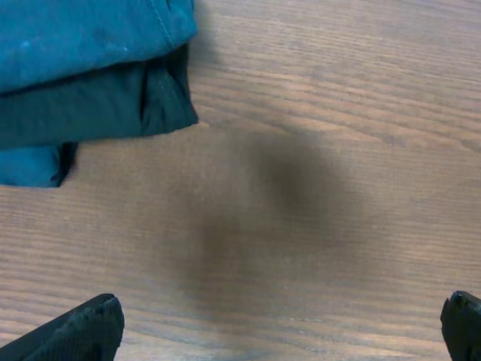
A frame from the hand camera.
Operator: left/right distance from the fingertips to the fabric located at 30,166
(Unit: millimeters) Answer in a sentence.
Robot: With respect to the gripper tips, the lateral displacement of the fabric located at 30,166 is 181 millimeters left.
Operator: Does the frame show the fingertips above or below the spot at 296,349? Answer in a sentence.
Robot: The fingertips appear above the spot at 296,349 in the frame.
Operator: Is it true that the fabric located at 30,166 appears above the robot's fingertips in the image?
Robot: Yes.
